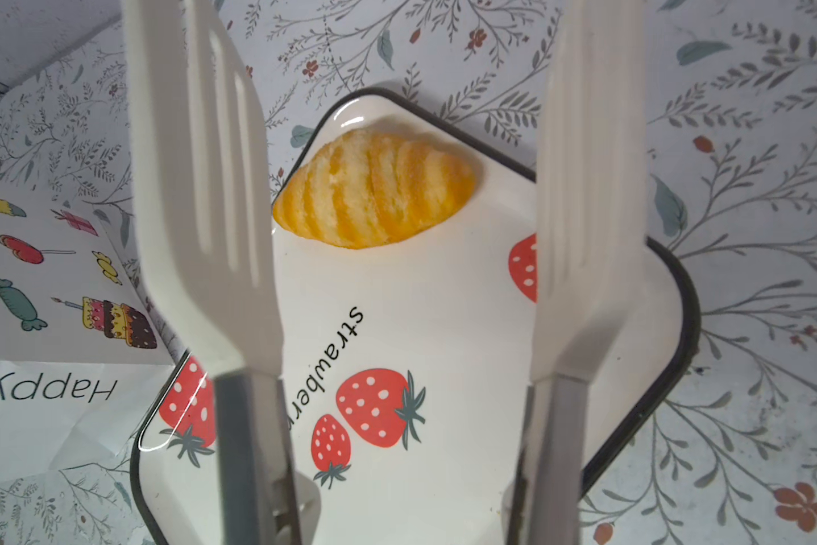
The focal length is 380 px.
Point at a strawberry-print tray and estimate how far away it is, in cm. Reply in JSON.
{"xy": [407, 319], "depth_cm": 24.5}
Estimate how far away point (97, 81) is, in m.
0.449
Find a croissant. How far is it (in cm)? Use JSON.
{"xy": [381, 186], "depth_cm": 21.6}
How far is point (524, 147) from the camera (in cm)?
23.1
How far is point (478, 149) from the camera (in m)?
0.223
